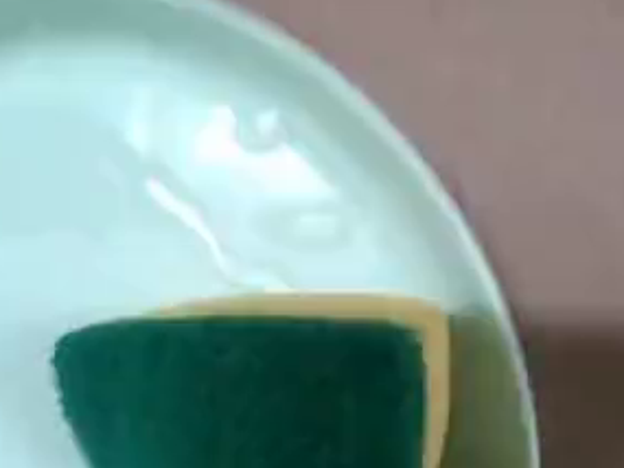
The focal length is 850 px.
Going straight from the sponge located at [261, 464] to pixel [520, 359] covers 5.1 cm.
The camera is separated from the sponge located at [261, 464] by 10.9 cm.
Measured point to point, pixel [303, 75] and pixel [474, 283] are 4.7 cm apart.
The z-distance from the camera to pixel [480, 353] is 14.2 cm.
